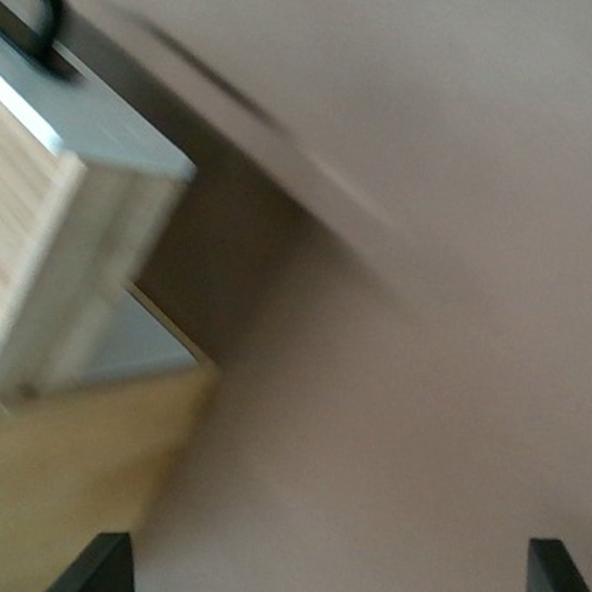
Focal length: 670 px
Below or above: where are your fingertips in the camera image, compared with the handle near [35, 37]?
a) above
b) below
b
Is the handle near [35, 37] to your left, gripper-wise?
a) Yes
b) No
a
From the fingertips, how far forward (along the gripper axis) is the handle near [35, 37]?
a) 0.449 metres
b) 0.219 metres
b
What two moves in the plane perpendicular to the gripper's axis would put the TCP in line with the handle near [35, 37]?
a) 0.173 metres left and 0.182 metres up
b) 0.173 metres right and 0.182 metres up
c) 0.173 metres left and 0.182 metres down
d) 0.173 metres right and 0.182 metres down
a
